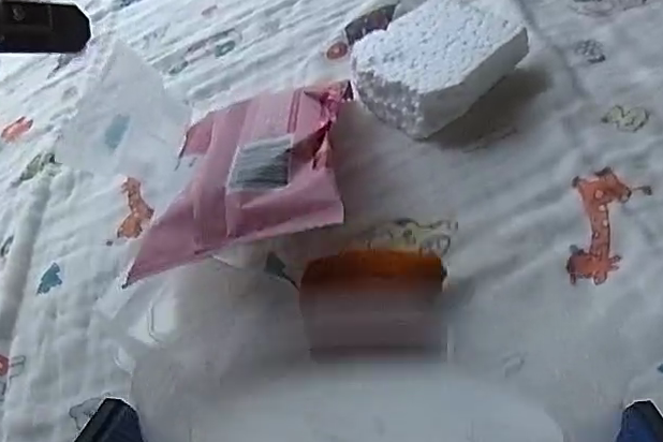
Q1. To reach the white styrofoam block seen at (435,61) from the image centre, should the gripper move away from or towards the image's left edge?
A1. away from

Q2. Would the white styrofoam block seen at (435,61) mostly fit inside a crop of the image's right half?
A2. yes

